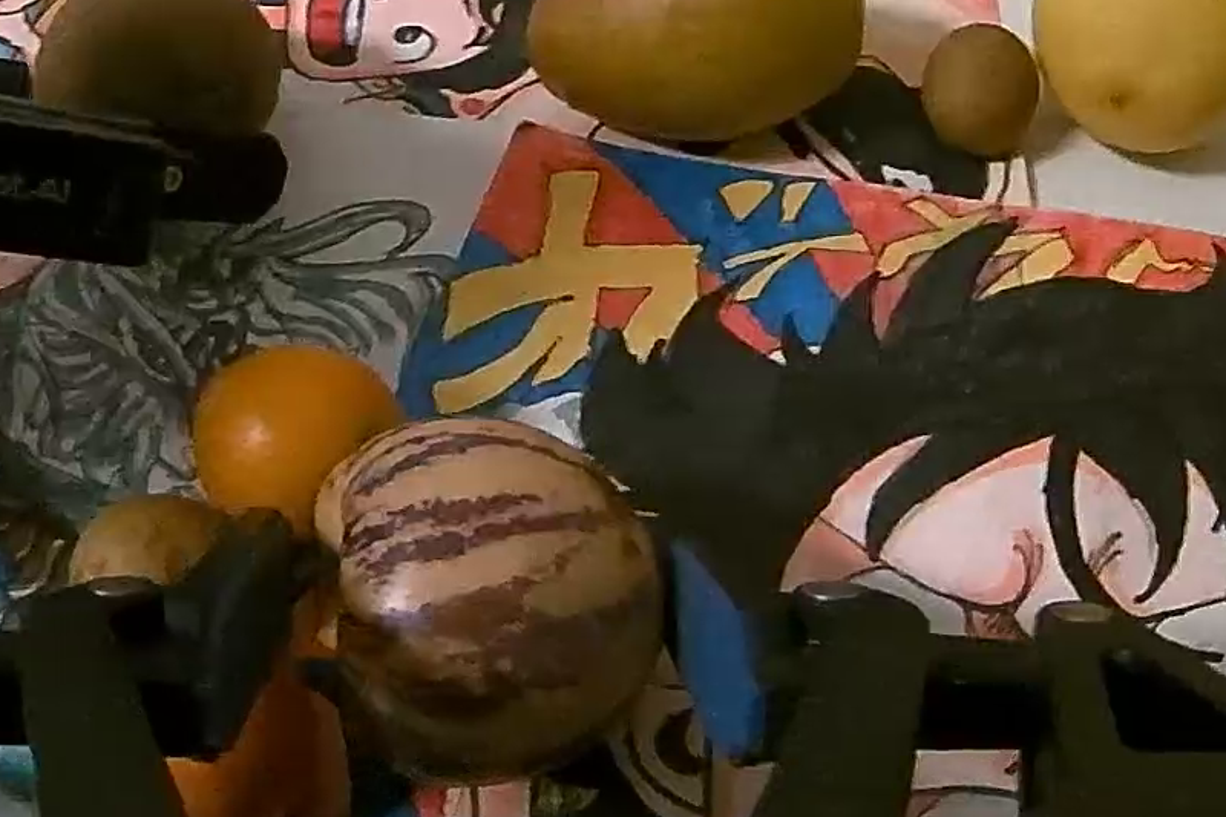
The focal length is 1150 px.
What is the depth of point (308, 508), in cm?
17.3
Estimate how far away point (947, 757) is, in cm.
14.8
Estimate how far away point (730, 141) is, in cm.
24.9
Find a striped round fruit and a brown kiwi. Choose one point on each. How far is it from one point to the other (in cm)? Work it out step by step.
Striped round fruit: pixel (497, 577), depth: about 12.4 cm
Brown kiwi: pixel (981, 78), depth: about 22.9 cm
Gap across the image: about 13.1 cm
Depth gap = 22.9 - 12.4 = 10.5 cm
Distance = sqrt(gap across the image^2 + depth gap^2) = sqrt(13.1^2 + 10.5^2) = 16.8 cm
